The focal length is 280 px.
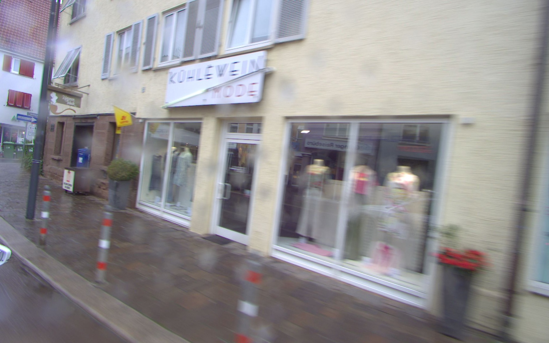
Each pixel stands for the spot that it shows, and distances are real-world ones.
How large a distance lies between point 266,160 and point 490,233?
336 cm

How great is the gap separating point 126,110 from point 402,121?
7.71 metres

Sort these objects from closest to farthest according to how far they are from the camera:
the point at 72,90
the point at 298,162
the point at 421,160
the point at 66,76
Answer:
the point at 421,160
the point at 72,90
the point at 66,76
the point at 298,162

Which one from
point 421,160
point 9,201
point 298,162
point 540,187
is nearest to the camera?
point 540,187

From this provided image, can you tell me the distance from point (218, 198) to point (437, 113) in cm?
433

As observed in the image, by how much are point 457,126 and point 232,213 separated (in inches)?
241

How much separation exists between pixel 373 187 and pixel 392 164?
7577 millimetres

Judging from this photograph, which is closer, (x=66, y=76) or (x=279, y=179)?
(x=279, y=179)

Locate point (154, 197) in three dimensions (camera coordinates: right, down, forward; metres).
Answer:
(-3.51, 0.50, 8.21)

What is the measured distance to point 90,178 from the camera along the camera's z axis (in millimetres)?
8944

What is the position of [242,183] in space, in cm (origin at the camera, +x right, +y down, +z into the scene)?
(-131, 18, 1099)

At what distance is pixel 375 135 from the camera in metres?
4.92

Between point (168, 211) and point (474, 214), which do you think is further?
point (168, 211)

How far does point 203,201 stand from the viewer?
6005mm

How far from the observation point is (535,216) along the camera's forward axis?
9.65 feet

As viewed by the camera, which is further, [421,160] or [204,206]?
[421,160]

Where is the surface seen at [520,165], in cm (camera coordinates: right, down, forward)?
(264, -14, 304)

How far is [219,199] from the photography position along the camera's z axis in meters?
5.91

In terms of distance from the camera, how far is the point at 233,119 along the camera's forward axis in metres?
5.79

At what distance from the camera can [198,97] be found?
6044 millimetres

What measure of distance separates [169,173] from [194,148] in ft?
5.88

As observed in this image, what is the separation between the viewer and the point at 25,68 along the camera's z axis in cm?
2343

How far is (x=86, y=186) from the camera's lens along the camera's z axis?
8887mm
